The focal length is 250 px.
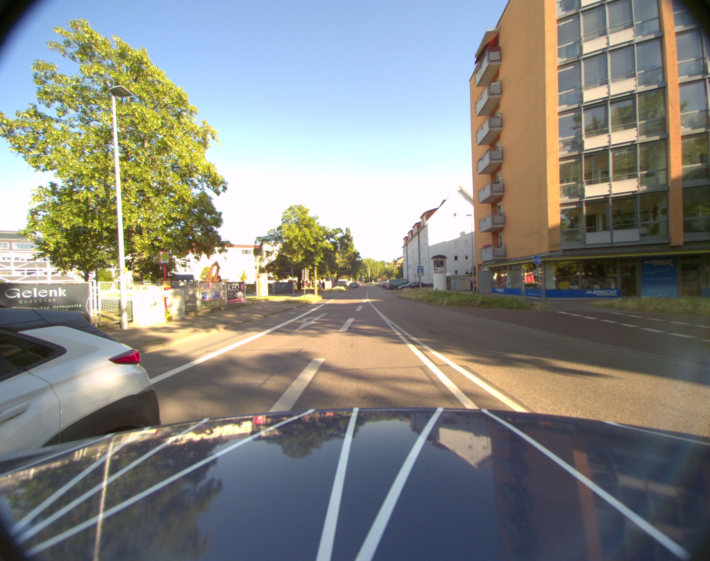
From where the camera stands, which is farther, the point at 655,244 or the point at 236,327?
the point at 655,244

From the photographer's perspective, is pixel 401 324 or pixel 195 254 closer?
pixel 401 324

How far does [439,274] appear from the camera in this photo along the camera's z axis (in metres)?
26.3

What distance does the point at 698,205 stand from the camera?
13772 mm

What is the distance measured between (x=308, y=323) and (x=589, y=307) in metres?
14.4

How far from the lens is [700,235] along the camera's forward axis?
1282 cm

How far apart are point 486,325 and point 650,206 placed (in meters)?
14.4

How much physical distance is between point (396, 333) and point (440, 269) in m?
20.0

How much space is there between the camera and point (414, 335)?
25.4 feet

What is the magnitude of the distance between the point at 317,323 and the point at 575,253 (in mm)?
15812

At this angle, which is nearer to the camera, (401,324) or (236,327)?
(401,324)

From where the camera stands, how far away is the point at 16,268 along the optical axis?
6258cm

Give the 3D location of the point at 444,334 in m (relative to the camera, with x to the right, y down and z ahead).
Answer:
(2.84, 1.64, 8.09)

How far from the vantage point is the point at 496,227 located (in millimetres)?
21210

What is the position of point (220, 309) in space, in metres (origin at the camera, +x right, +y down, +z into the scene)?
(-8.31, 1.64, 15.28)

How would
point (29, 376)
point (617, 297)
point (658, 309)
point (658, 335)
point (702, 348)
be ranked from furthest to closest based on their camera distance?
point (617, 297)
point (658, 309)
point (658, 335)
point (702, 348)
point (29, 376)

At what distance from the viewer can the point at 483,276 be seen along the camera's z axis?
84.5 ft

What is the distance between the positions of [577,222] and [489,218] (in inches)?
253

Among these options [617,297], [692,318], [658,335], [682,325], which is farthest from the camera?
[617,297]

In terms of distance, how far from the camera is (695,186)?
12.8 metres

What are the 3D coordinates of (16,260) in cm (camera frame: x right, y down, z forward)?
(-8542, -563, 6260)

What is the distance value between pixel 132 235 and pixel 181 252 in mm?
3041

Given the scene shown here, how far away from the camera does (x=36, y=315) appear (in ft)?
23.5
